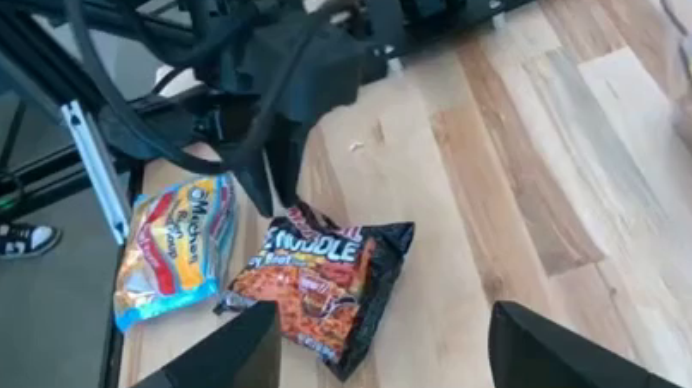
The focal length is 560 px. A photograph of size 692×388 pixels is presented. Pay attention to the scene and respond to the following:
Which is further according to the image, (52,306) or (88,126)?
(52,306)

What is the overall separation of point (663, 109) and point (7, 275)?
2006 millimetres

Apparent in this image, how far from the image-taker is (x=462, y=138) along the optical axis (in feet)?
1.594

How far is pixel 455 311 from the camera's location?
394mm

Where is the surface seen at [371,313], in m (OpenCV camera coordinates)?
(0.018, 0.086, 0.395)

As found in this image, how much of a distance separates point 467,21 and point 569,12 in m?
0.091

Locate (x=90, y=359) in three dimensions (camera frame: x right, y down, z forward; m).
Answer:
(-0.695, 0.450, 1.463)

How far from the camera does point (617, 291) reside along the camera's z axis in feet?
1.181

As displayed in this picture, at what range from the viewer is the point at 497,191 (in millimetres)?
441

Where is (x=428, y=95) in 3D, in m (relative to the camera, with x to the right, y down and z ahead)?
(0.078, -0.092, 0.533)

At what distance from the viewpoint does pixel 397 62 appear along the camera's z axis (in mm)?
569

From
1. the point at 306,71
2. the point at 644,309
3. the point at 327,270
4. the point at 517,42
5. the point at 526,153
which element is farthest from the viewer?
the point at 517,42

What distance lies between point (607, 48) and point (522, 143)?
0.381 feet

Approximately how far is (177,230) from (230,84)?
20.7 cm

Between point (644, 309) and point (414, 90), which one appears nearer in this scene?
point (644, 309)

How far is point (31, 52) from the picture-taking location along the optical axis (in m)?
0.520

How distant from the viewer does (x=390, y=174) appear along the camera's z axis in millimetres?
494

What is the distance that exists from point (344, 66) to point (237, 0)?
2.79 inches

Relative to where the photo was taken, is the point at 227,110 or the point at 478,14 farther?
the point at 478,14

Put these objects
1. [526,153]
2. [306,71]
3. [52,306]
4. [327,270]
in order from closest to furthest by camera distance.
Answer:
[306,71]
[327,270]
[526,153]
[52,306]

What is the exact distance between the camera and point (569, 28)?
514 mm

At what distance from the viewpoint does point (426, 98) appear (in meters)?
0.530

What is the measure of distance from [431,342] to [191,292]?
0.208 m
